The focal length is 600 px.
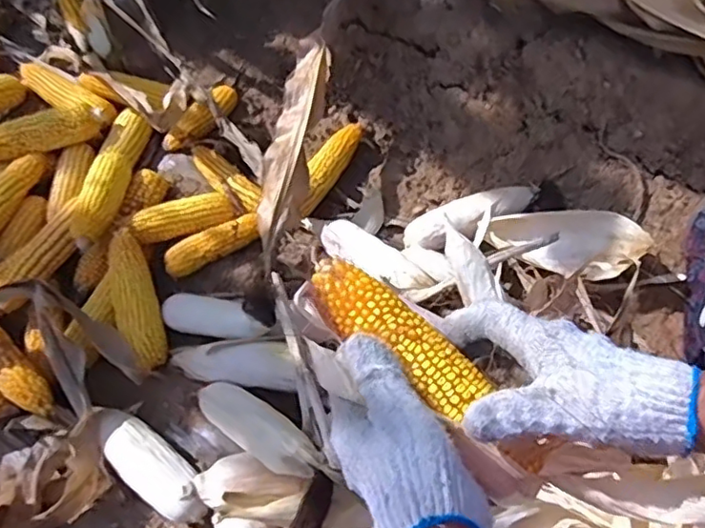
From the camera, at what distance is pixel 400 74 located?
0.971 meters

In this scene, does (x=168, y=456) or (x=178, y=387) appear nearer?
(x=168, y=456)

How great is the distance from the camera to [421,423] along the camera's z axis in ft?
1.070

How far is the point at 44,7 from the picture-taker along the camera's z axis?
1113mm

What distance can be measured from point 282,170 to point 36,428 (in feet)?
1.461

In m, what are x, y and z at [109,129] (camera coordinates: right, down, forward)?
(-0.386, -0.215, 0.998)

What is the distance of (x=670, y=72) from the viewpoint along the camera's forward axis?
84.5 centimetres

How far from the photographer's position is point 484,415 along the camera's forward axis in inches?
13.12

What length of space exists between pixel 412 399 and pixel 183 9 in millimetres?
907

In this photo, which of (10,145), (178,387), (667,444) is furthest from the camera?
(10,145)

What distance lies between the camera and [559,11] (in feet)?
2.907

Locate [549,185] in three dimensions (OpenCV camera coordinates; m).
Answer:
(0.286, -0.114, 0.860)

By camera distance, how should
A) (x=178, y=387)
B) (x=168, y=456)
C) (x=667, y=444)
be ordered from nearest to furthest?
(x=667, y=444), (x=168, y=456), (x=178, y=387)

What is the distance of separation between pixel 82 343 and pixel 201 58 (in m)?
0.539

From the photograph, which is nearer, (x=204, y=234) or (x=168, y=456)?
(x=168, y=456)

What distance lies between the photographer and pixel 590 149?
2.786 feet

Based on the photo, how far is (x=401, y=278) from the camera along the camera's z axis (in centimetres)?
78.0

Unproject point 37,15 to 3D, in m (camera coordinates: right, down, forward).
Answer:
(-0.551, -0.437, 1.109)

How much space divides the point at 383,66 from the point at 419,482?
0.809m

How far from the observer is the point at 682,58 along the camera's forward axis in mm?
844

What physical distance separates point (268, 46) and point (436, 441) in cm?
87.3

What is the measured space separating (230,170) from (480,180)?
0.375m

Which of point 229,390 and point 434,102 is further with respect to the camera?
point 434,102
